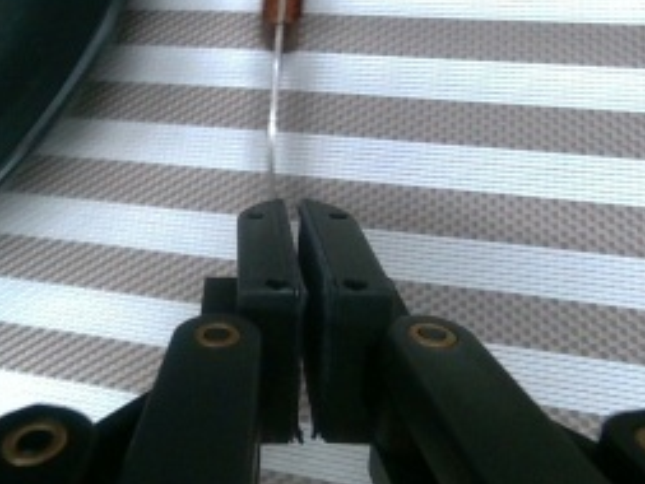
How much distance separates the camera from the spot at (585, 248)?
A) 0.132 meters
B) 0.081 meters
C) 0.345 meters
D) 0.213 meters
Answer: A)
If I'm looking through this camera, how far away is the striped placemat at pixel (485, 110)?
A) 0.139 meters
B) 0.066 meters
Answer: A)
Give me the range from the camera to the spot at (511, 159).
A) 0.136 meters
B) 0.446 meters
C) 0.808 meters
D) 0.246 meters
Answer: A)
I'm checking: the spot at (521, 82) further than 0.063 meters from the camera?
A) No
B) Yes
Answer: B)
Estimate the distance from the camera to the spot at (480, 62).
A) 0.141 meters
B) 0.288 meters
Answer: A)
